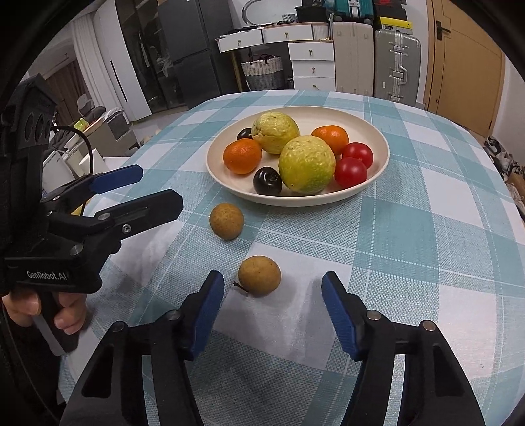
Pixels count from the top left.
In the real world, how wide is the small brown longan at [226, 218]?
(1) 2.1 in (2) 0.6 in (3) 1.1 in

(3) 1.1 in

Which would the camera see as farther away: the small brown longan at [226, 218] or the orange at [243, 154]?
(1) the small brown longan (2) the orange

(2) the orange

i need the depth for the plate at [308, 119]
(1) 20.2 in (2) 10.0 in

(2) 10.0 in

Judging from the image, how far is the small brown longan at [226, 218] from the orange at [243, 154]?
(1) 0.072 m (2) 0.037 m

(1) 0.072 m

